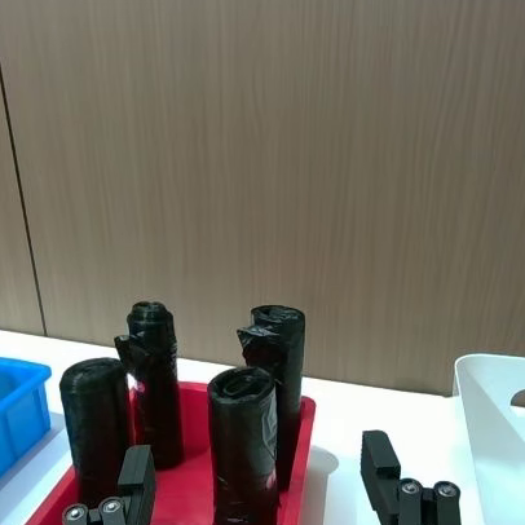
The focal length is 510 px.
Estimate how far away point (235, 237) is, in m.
0.615
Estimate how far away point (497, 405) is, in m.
0.460
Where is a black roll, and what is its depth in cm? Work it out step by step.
Pixel: (241, 392)
Endpoints: (212, 464), (274, 462)
Size in the image = sqrt((274 - 212)**2 + (464 - 462)**2) = 62 px
Physical size ~ 4.2 cm
Depth = focal length * physical size / size in the image = 510 * 4.2 / 62 = 34.5 cm
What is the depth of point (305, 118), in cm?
54.1
